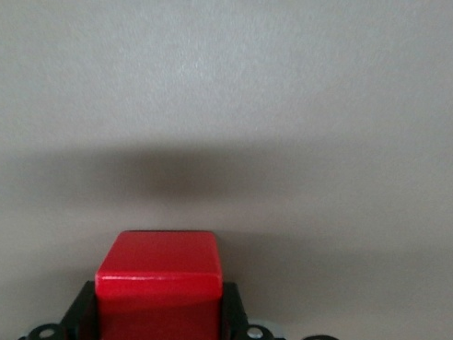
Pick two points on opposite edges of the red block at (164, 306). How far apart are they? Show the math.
Actual size ~ 4.8 cm
Edges: (98, 306), (219, 306)
Apparent size = 219 - 98 = 121 px
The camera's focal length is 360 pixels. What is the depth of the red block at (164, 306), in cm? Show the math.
Depth = focal length * actual size / apparent size = 360 * 4.8 / 121 = 14.3 cm
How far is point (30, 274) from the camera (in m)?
0.187
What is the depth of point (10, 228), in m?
0.183
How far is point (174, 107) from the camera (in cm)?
17.2
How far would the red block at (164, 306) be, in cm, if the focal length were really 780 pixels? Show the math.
Depth = focal length * actual size / apparent size = 780 * 4.8 / 121 = 30.9 cm
